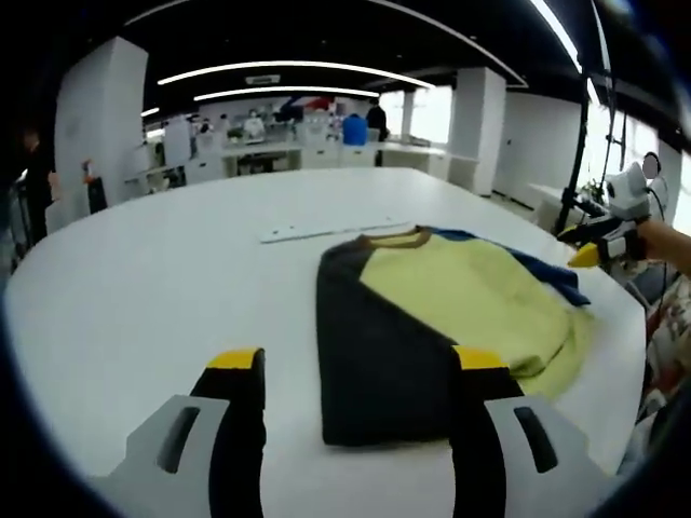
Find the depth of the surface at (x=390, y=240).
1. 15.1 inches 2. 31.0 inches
1
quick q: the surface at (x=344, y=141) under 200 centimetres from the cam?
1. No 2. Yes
1
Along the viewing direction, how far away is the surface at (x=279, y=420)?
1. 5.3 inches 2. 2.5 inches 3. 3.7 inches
1
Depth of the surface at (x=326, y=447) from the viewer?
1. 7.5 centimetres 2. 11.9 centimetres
2
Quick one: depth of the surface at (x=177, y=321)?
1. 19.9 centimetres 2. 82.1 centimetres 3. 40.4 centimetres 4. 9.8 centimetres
1
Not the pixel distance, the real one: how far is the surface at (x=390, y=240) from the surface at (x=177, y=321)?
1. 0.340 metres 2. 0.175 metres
1
